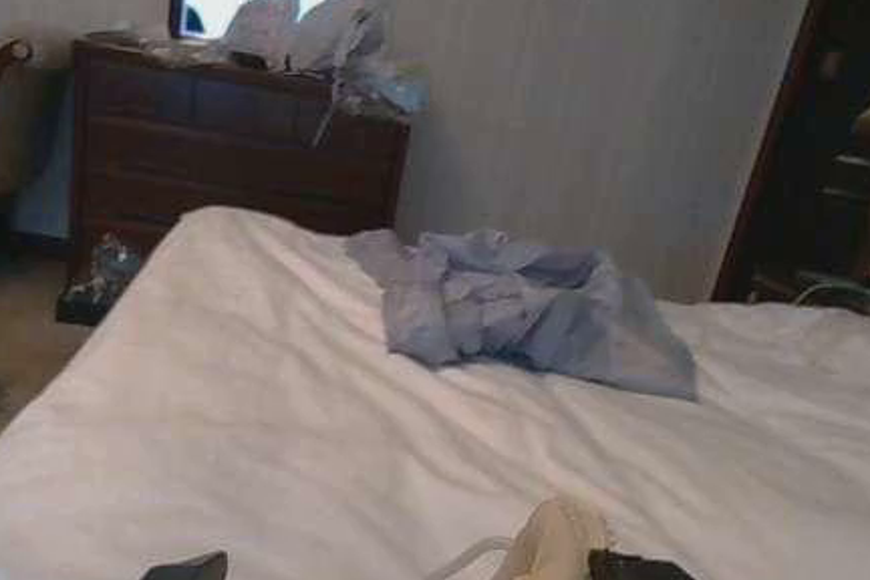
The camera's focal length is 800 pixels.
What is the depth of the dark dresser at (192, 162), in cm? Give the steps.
Real span: about 114.8 cm
Opposite edges: (74, 159), (402, 168)
Apparent span = sqrt((402 - 74)^2 + (168 - 159)^2) = 328 px
Distance from the camera = focal length * real span / apparent span = 800 * 114.8 / 328 = 280.0 cm
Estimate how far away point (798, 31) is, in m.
3.247
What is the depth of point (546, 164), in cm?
339.3
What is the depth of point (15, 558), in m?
0.436
